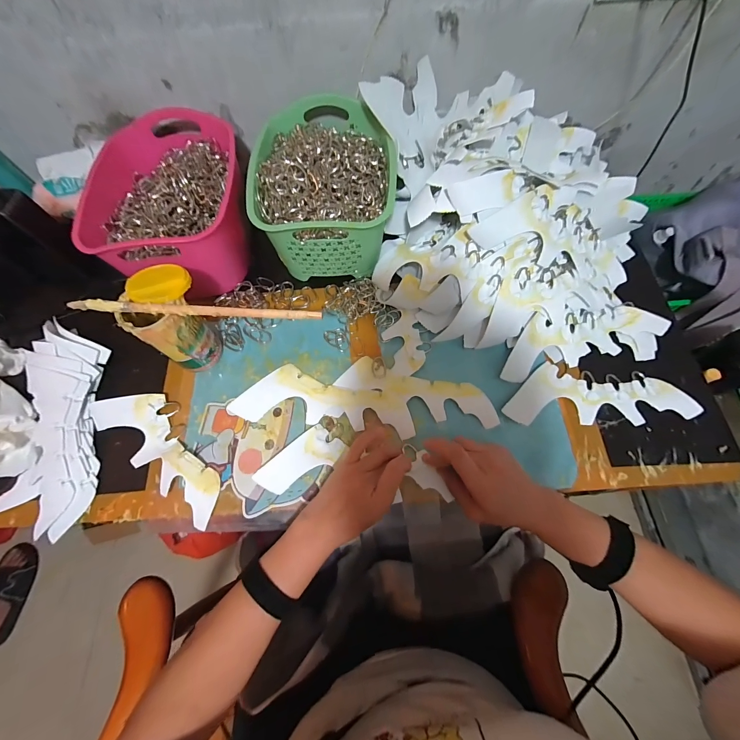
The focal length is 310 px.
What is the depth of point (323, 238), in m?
0.436
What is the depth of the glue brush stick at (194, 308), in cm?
33.9
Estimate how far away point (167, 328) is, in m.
0.371
